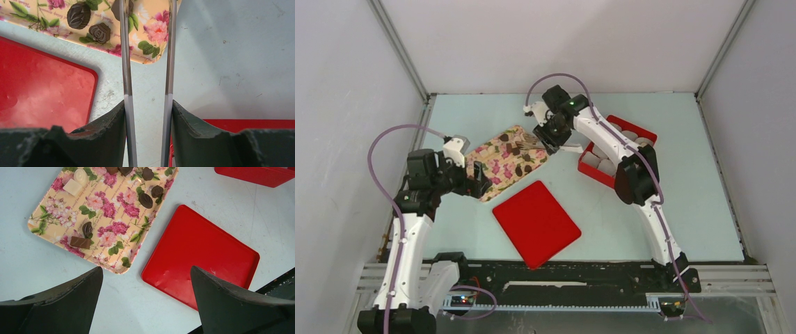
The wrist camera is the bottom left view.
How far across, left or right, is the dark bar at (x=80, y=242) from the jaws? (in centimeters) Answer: left: 13.2 centimeters
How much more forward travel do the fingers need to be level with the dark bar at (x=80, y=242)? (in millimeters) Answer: around 120 millimeters
